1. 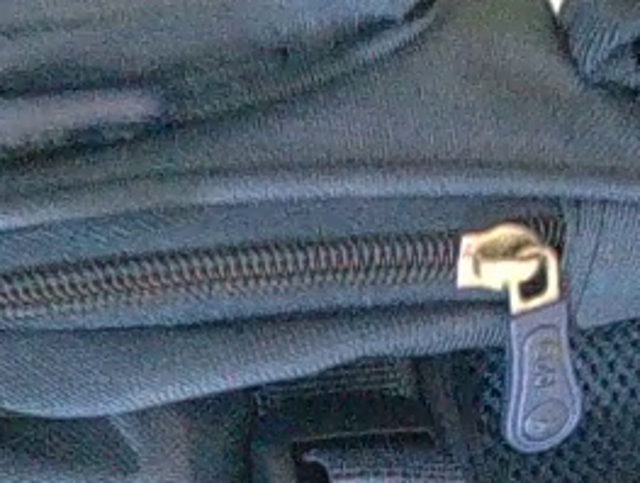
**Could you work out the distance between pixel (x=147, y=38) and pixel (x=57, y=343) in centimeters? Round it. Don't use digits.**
five centimetres

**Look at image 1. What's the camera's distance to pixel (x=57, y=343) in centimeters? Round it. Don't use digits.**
fourteen centimetres

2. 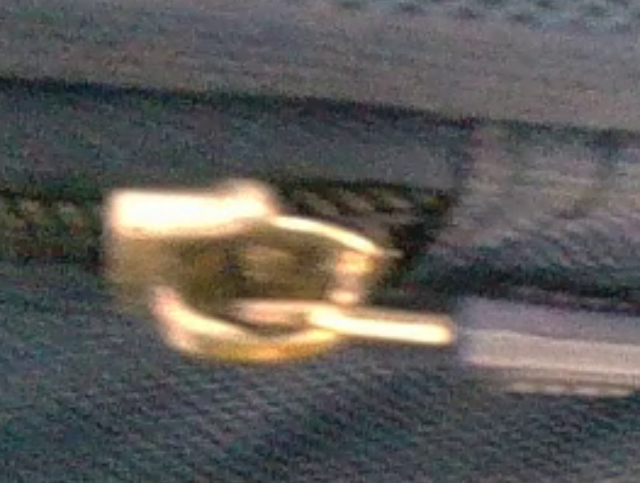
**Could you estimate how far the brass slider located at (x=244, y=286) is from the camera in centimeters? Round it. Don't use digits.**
seven centimetres

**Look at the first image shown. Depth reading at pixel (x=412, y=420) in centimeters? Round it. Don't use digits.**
sixteen centimetres

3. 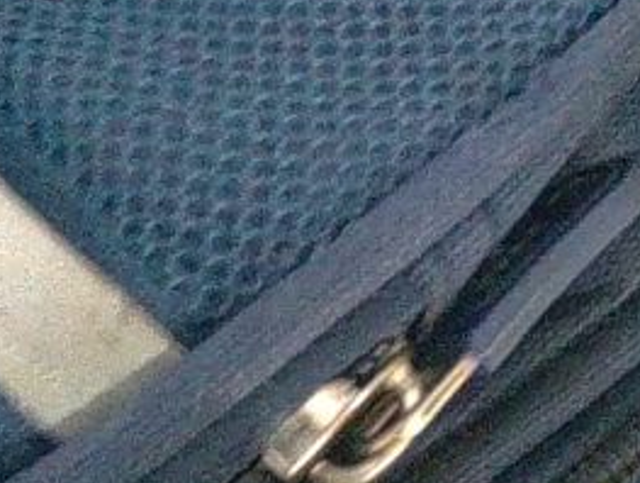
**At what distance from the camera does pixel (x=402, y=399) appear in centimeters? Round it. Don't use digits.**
seven centimetres

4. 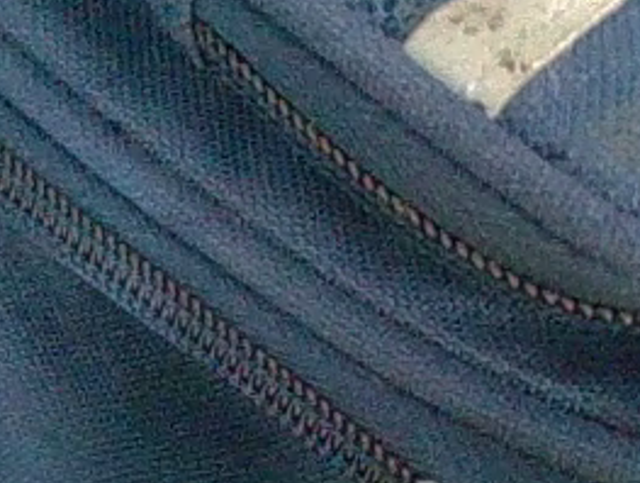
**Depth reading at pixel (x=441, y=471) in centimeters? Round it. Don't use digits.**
nine centimetres

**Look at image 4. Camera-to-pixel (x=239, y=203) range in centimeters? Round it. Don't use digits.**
ten centimetres

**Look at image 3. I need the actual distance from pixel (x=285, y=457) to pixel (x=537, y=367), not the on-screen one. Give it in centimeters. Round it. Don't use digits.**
three centimetres

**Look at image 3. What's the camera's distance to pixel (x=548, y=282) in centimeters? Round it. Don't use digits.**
eight centimetres

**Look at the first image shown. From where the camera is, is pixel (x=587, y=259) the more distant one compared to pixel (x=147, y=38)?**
yes

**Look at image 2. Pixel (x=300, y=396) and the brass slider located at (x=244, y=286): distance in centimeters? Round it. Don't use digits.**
one centimetre

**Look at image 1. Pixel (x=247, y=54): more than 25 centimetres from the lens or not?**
no

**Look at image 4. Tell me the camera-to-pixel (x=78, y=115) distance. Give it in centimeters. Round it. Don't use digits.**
ten centimetres

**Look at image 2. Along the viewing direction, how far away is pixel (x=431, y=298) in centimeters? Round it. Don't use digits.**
seven centimetres

